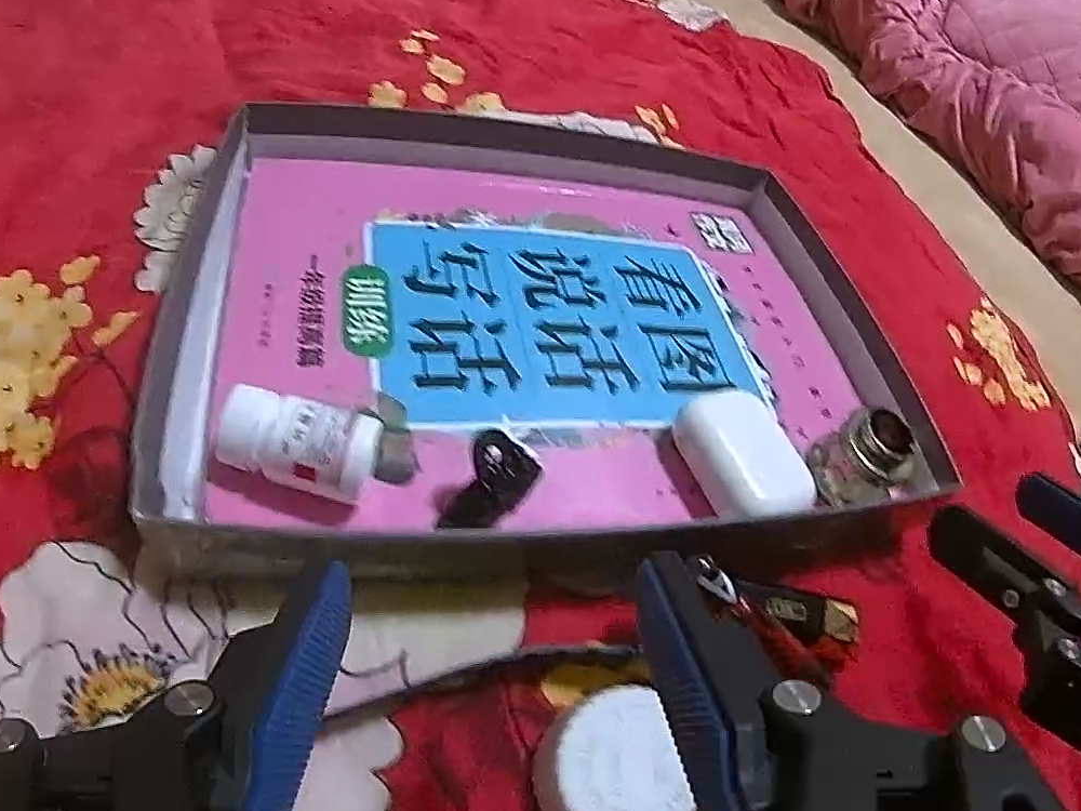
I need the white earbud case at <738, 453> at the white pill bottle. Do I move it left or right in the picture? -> left
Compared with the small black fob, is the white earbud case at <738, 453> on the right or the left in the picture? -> right
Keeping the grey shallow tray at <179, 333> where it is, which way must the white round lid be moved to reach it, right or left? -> left
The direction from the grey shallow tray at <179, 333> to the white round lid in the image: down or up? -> down
